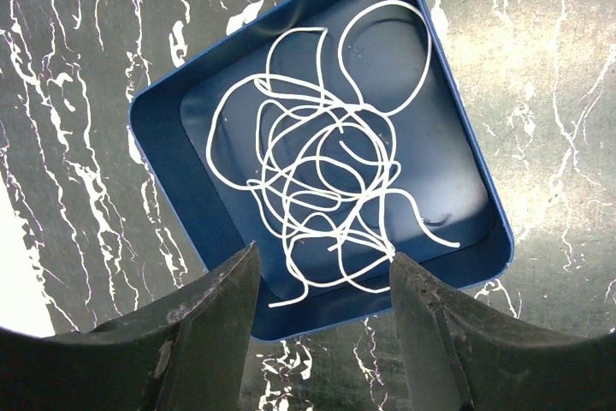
axial distance tip to the dark blue square plastic tray seen at x=444, y=177 ... 9.4 centimeters.
left or right the dark blue square plastic tray seen at x=444, y=177 ... Right.
